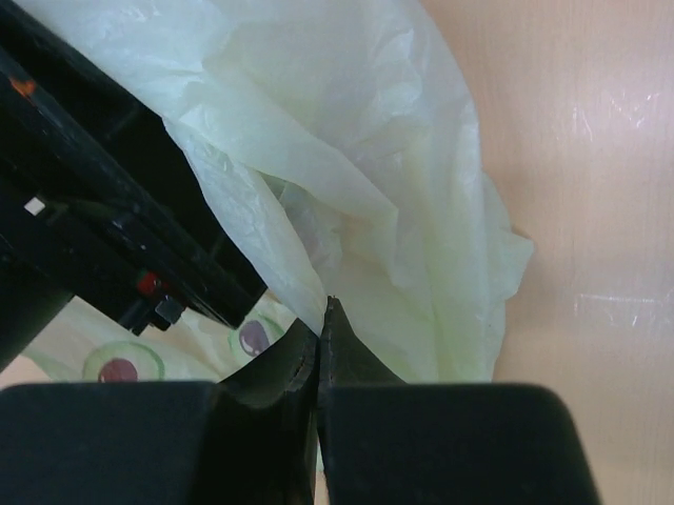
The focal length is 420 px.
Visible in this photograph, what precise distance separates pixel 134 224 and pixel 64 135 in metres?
0.024

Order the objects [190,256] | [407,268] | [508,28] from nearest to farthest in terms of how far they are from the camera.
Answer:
[190,256] → [508,28] → [407,268]

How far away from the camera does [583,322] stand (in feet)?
0.572

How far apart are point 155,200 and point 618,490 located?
221 mm

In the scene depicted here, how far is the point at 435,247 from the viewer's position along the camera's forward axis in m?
0.192

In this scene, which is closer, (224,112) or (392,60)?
(224,112)

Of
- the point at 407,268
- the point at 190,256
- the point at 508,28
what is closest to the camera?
the point at 190,256

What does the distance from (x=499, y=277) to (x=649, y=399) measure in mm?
77

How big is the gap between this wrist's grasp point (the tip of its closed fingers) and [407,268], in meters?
0.064

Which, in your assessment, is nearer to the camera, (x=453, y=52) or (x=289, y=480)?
(x=289, y=480)

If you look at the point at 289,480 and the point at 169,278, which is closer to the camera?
the point at 289,480

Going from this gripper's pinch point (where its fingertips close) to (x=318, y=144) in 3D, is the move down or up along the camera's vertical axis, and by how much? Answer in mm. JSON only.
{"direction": "up", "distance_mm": 62}

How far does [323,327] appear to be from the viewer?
0.370 feet

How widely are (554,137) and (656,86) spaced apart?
0.036 meters

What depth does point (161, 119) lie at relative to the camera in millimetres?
114

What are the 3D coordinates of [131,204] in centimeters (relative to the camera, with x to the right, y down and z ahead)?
(-5.1, -1.2, 10.1)

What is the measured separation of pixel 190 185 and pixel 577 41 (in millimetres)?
152

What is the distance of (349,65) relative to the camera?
187mm

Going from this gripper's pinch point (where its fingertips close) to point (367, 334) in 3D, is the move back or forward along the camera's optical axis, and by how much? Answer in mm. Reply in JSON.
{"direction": "forward", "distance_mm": 54}

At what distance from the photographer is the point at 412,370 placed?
201 millimetres

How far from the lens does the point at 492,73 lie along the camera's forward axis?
0.171 m

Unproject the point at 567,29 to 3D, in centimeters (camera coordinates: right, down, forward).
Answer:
(8.7, -8.7, 15.8)

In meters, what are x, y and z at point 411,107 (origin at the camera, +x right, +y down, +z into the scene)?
(0.032, -0.065, 0.184)

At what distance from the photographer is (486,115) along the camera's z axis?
175 mm

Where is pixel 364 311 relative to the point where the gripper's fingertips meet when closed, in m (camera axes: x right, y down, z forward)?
(0.018, 0.009, 0.055)

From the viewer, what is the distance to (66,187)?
11.3cm

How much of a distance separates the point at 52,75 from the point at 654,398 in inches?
9.17
